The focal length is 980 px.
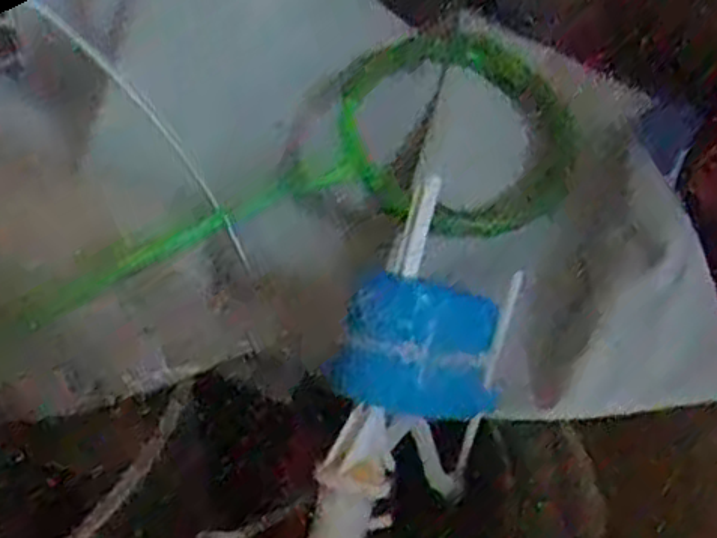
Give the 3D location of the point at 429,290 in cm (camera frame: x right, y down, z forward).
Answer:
(3.4, 1.0, 47.0)

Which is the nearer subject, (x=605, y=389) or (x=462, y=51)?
(x=605, y=389)

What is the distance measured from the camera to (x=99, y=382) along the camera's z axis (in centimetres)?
48.4

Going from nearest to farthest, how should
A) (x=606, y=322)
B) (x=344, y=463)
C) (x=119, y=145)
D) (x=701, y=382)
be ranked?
(x=344, y=463), (x=701, y=382), (x=606, y=322), (x=119, y=145)

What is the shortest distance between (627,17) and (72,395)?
426 mm

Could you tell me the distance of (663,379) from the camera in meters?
0.557

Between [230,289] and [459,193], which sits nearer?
[230,289]

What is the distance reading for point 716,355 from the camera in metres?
0.522

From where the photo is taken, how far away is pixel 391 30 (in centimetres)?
69.0

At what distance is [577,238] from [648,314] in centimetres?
6.5

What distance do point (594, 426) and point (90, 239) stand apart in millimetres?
300

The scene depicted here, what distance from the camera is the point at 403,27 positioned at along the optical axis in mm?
690

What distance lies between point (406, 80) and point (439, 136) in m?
0.049

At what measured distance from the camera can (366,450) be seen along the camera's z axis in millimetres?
474

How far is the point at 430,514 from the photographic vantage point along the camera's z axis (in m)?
0.514

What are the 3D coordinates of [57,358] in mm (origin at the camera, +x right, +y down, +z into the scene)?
(-151, 45, 497)

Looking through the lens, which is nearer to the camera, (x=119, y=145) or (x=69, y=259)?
(x=69, y=259)

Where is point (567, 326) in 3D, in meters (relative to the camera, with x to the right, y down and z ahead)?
(0.132, 0.037, 0.616)

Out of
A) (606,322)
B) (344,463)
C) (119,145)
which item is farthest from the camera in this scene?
(119,145)

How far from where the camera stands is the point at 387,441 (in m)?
0.484

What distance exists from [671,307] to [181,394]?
0.906 ft

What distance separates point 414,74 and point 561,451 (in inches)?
11.58

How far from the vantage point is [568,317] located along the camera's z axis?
0.612 metres
